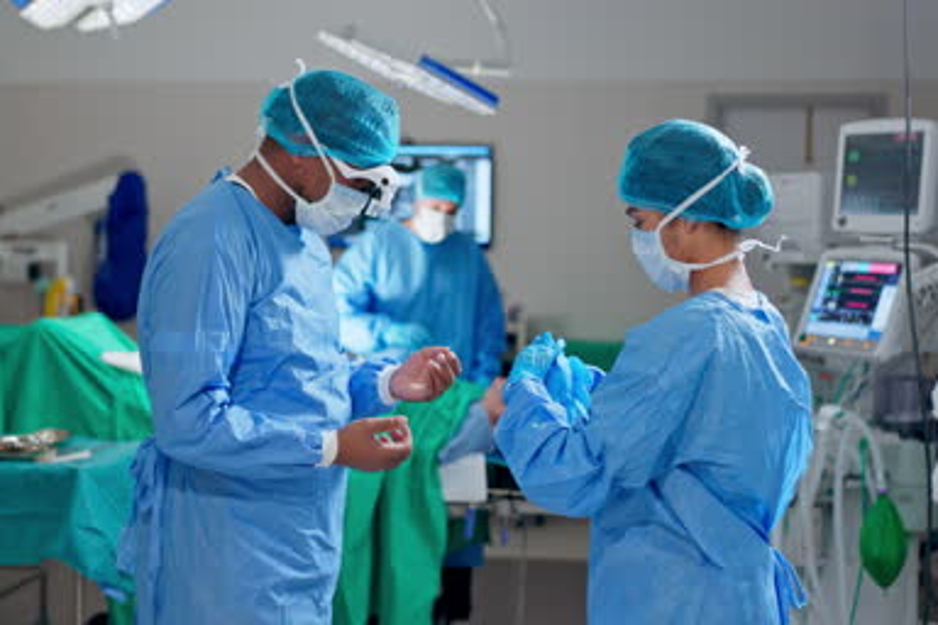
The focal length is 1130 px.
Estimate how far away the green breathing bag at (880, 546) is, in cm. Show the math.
Opposite edges: (883, 492), (883, 588)
Real span ≈ 26.9 cm
Span in pixels = 588 - 492 = 96 px
Depth = focal length * real span / span in pixels = 1130 * 26.9 / 96 = 316.6 cm
